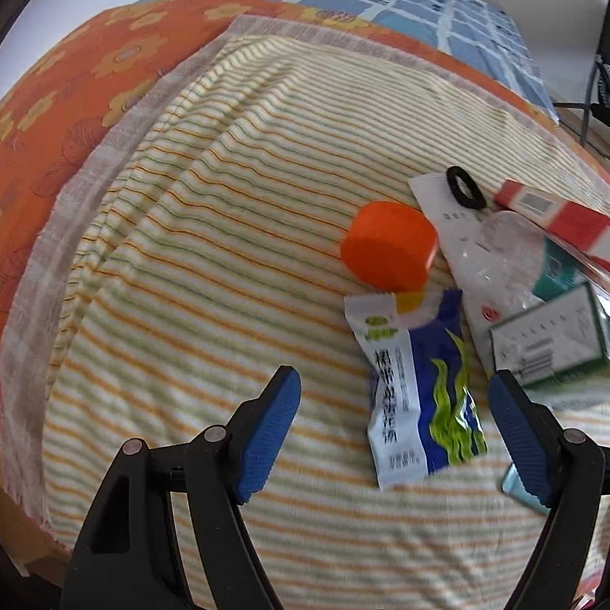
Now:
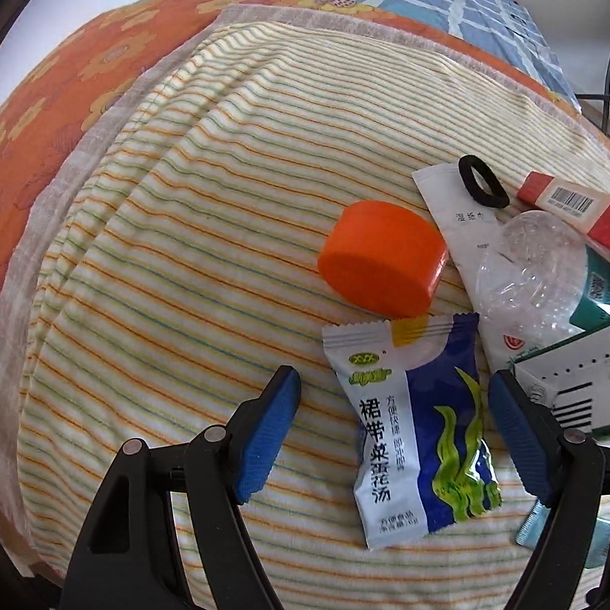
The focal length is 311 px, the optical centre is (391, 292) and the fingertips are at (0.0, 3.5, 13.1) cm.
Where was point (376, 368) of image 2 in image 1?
[386, 328]
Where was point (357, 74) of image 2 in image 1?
[360, 91]
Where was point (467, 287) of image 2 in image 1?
[452, 270]
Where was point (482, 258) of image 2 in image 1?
[464, 248]
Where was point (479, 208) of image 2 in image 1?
[462, 210]
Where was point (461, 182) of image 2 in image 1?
[448, 188]
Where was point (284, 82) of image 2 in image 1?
[298, 96]
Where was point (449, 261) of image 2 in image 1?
[438, 249]
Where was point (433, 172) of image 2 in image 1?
[425, 179]
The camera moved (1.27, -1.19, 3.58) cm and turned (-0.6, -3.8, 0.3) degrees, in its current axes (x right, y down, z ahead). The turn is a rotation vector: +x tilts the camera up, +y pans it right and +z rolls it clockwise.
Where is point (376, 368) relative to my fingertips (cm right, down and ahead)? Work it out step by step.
Same point in image 1: (386, 328)
Lens distortion: small
With the camera's turn undone = (386, 328) rotated by (0.6, 3.8, -0.3) degrees = (407, 325)
Shift in y = 325 - 368 = -43 px
Pixels from centre = 325 - 292 = 33 px
Depth = (focal length * move down - pixels from centre * move ahead) / shift = (311 * (-1.19) - 33 * 3.58) / (-43) = (-370.09 - 118.14) / (-43) = -488.23 / (-43) = 11.4 cm
Right of the camera: about -0.6 cm
Down from the camera: about 2.9 cm
Offset = (right, down, depth) - fingertips = (-0.6, 2.9, 11.4) - (0.0, 3.5, 13.1) = (-0.6, -0.6, -1.7) cm
Is that point where the fingertips would close? maybe
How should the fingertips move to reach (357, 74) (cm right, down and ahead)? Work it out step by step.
Same point in image 1: (360, 91)
Lens distortion: noticeable, but triangulation still works here
With the camera's turn undone = (360, 91) rotated by (0.6, 3.8, -0.3) degrees = (380, 87)
Shift in x = 380 - 357 = 23 px
Pixels from centre = 380 - 391 = -11 px
Depth = (focal length * move right - pixels from centre * move ahead) / shift = (311 * 1.27 - (-11) * 3.58) / 23 = (394.97 - (-39.38)) / 23 = 434.35 / 23 = 18.9 cm
Right of the camera: about -2.5 cm
Down from the camera: about -16.2 cm
Offset = (right, down, depth) - fingertips = (-2.5, -16.2, 18.9) - (0.0, 3.5, 13.1) = (-2.5, -19.7, 5.8) cm
Is that point where the fingertips would close? no
